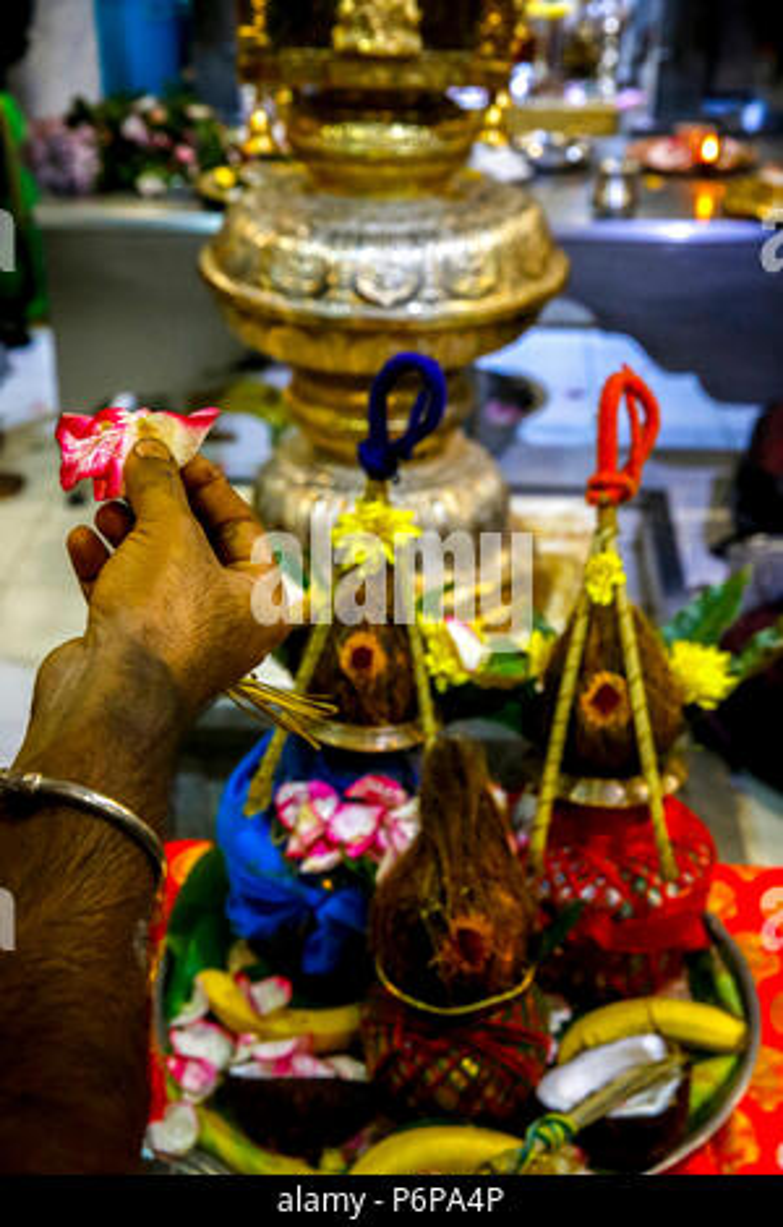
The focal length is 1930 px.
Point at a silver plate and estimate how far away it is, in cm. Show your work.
Pixel: (687, 1142)
Edge pixels: (144, 1168), (760, 1037)
Size in pixels = √((760 − 144)² + (1168 − 1037)²) = 630 px
Actual size ≈ 40.8 cm
Depth = focal length × actual size ÷ size in pixels = 1930 × 40.8 ÷ 630 = 125.0 cm
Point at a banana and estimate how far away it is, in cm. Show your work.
Pixel: (656, 1019)
Edge pixels: (565, 1035), (745, 1024)
Size in pixels = √((745 − 565)² + (1035 − 1024)²) = 180 px
Actual size ≈ 12.0 cm
Depth = focal length × actual size ÷ size in pixels = 1930 × 12.0 ÷ 180 = 128.7 cm
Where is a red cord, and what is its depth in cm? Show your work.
Pixel: (609, 437)
Edge pixels: (612, 502), (632, 372)
Size in pixels = √((632 − 612)² + (502 − 372)²) = 132 px
Actual size ≈ 8.5 cm
Depth = focal length × actual size ÷ size in pixels = 1930 × 8.5 ÷ 132 = 124.3 cm
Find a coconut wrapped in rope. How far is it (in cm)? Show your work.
Pixel: (455, 956)
Edge pixels: (452, 737), (460, 1118)
Size in pixels = √((460 − 452)² + (1118 − 737)²) = 381 px
Actual size ≈ 23.8 cm
Depth = focal length × actual size ÷ size in pixels = 1930 × 23.8 ÷ 381 = 120.6 cm
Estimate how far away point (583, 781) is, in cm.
131.7
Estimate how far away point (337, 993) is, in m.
1.334
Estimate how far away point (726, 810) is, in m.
1.681
